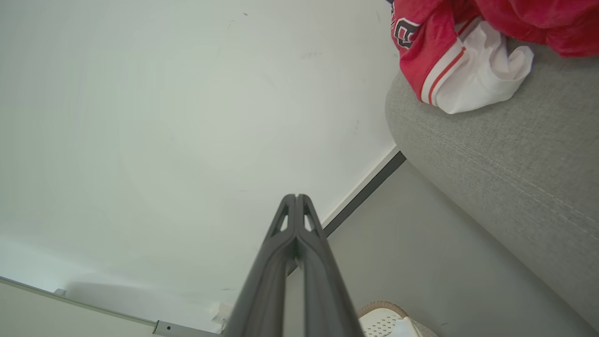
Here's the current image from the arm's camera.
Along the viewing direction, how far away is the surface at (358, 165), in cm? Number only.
71.2
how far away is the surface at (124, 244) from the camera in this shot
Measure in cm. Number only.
78.0
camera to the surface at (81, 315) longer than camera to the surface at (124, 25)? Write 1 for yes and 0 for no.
1
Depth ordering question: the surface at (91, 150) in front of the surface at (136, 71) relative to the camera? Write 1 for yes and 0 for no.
0
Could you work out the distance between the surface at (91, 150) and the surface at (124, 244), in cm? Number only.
35.5
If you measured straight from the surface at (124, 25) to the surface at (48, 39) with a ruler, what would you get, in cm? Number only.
17.4
